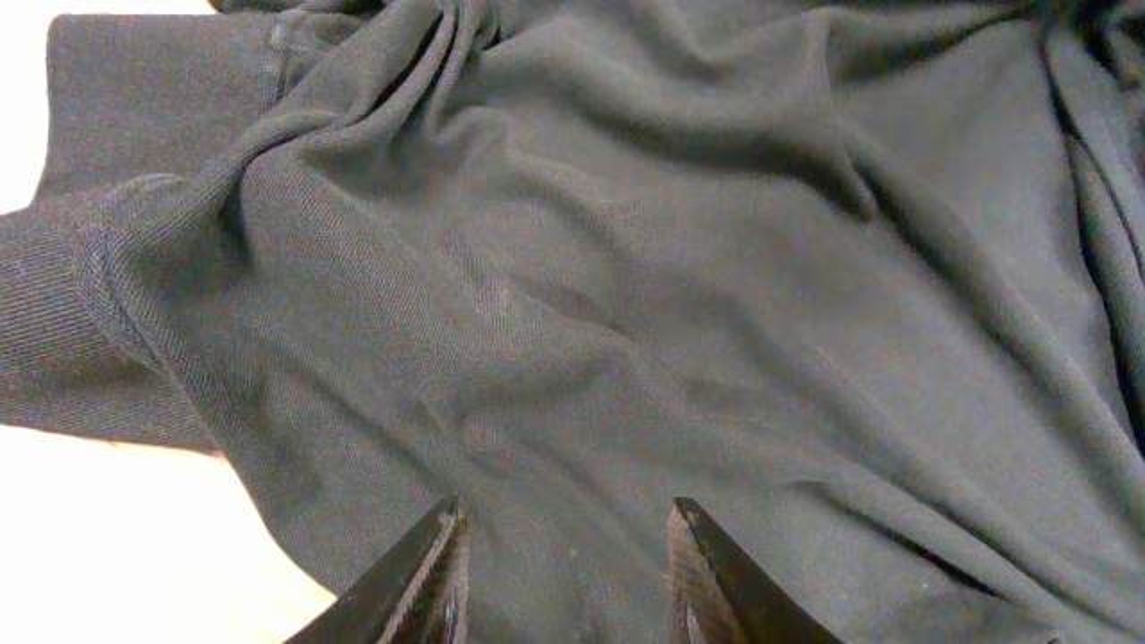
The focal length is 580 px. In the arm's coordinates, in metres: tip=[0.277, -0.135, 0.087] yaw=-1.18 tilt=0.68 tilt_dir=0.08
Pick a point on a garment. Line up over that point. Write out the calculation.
Garment: pixel (575, 260)
Where the gripper would land: (497, 481)
Gap right in the picture ≈ 0.026 m
Gap up in the picture ≈ 0.077 m
Picture right, in the arm's axes = (cos(yaw), sin(yaw)) = (cos(-1.18), sin(-1.18)) = (0.381, -0.925)
Picture up, in the arm's axes = (-sin(yaw), cos(yaw)) = (0.925, 0.381)
Move = gap right × picture right + gap up × picture up = 0.026 × (0.381, -0.925) + 0.077 × (0.925, 0.381) = (0.081, 0.005) m
Goal = tip + move = (0.277, -0.135) + (0.081, 0.005) = (0.358, -0.130) m
Length of the move = √(0.081² + 0.005²) = 0.081 m
Lined up before the move (within 0.02 m)? 0.081 ≥ 0.02, so no
